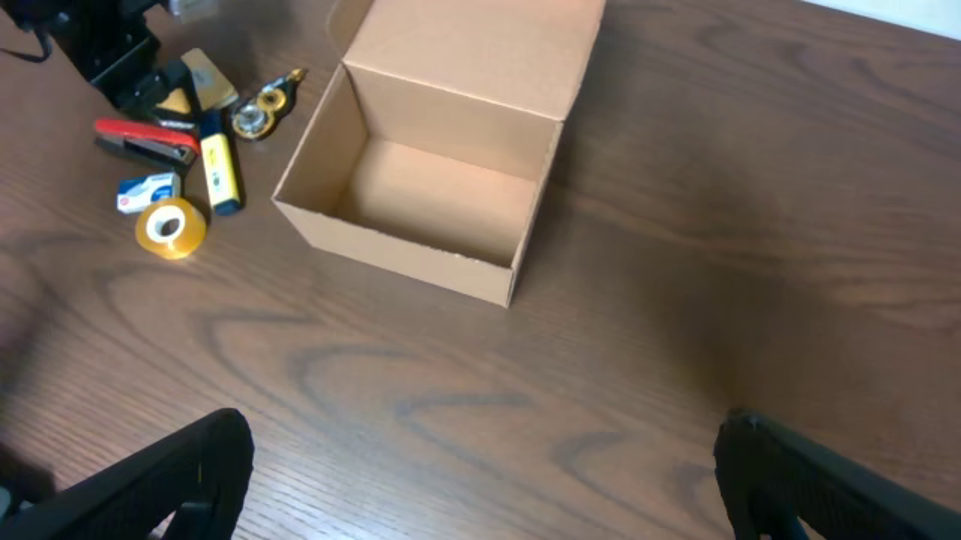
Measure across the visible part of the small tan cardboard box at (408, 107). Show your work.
Physical size ≈ 19.4 cm
Opposite edges: (330, 83), (552, 153)
Size in pixels = √((552 - 330)² + (153 - 83)²) = 233 px
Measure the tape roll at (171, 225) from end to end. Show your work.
Physical size ≈ 5.6 cm
Opposite edges: (148, 251), (193, 207)
Size in pixels = √((193 - 148)² + (251 - 207)²) = 63 px
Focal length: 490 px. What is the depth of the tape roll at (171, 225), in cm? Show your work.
Distance = focal length × physical size / size in pixels = 490 × 5.6 / 63 = 43.6 cm
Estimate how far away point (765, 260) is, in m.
0.45
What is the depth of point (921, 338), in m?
0.42
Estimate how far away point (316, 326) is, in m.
0.43
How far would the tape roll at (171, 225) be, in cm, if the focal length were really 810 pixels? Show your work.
Distance = focal length × physical size / size in pixels = 810 × 5.6 / 63 = 72.0 cm
